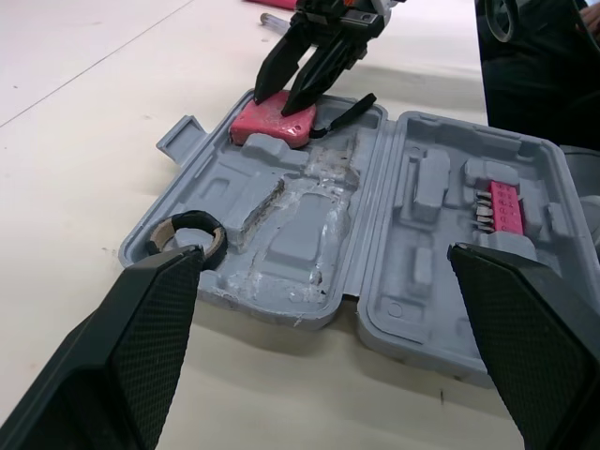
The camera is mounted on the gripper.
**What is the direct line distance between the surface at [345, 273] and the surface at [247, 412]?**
3.1 inches

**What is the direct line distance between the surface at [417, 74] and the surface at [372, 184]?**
7.9 inches

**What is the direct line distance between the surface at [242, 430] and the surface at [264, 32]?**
17.3 inches

